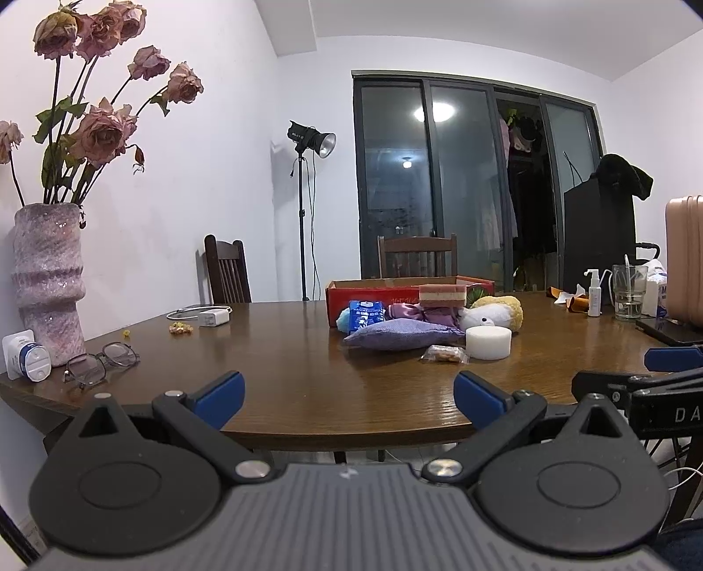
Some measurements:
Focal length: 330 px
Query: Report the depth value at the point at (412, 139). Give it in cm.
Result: Its depth is about 233.8 cm.
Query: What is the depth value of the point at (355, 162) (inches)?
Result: I'd estimate 88.4 in.
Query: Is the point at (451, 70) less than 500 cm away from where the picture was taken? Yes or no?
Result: Yes
